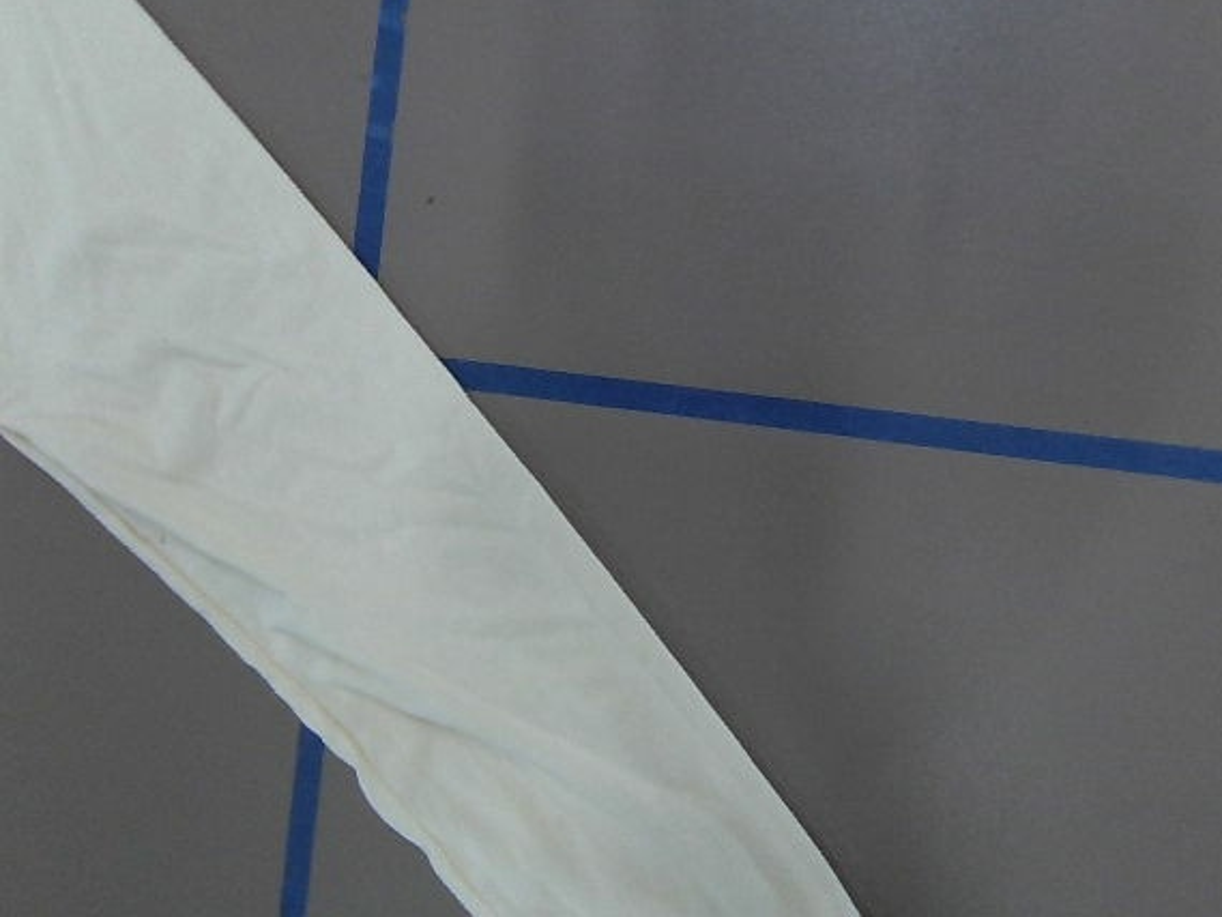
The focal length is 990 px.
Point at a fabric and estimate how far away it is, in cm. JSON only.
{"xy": [211, 374], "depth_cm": 34.4}
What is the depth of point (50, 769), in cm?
35.5
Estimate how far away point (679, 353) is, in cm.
32.3
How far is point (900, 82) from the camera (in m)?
0.312
